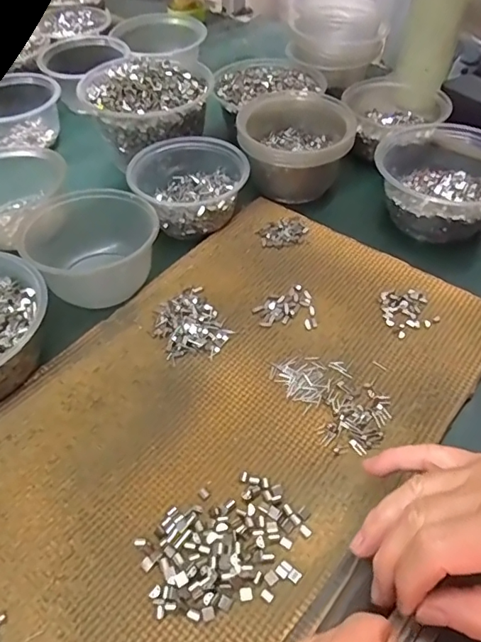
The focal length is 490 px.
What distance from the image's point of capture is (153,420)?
0.351 m

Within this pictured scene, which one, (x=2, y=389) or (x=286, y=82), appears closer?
(x=2, y=389)

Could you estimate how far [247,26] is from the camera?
31.13 inches

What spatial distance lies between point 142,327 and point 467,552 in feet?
0.911

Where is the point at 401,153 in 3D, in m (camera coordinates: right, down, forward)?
(0.169, -0.176, 0.519)

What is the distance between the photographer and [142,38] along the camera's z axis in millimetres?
645

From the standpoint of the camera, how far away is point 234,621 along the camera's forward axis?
26.6cm

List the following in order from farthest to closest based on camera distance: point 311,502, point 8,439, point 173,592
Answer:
point 8,439
point 311,502
point 173,592

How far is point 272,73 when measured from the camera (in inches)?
22.65

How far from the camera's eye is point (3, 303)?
36.6 cm

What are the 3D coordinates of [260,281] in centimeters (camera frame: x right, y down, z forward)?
(1.7, -3.5, 43.4)

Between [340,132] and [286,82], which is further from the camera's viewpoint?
[286,82]

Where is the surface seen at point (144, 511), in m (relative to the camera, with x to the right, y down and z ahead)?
(-0.060, 0.118, 0.307)

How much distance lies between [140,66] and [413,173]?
31.4 cm

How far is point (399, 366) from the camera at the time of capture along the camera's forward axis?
372 millimetres

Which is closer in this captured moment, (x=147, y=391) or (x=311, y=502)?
(x=311, y=502)

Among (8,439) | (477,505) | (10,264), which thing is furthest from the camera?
(10,264)

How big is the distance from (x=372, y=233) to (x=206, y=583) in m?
0.363

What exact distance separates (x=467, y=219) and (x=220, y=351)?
10.04 inches

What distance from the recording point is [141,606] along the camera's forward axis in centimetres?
27.2

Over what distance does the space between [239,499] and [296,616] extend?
0.071 m

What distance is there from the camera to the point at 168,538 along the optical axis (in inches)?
11.50

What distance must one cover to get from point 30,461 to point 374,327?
27.3 cm
